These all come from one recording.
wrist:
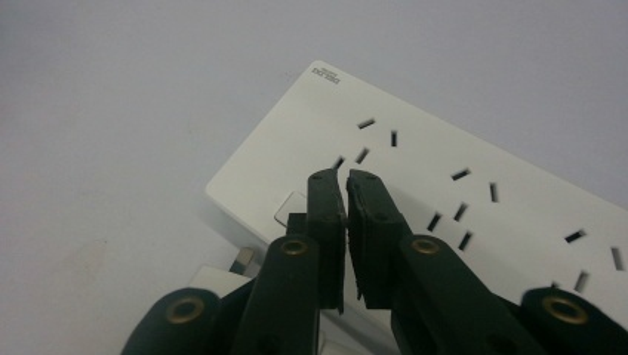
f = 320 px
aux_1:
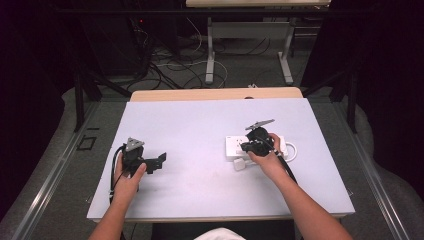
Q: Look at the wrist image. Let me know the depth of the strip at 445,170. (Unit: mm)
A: 127
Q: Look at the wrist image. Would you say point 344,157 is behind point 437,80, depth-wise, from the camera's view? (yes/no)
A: No.
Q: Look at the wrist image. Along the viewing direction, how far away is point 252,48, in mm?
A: 195
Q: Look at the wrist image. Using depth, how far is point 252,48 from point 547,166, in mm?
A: 170
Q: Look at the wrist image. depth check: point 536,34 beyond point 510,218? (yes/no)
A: Yes.
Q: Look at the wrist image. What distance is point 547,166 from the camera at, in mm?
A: 149
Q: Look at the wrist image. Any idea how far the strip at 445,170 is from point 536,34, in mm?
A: 117
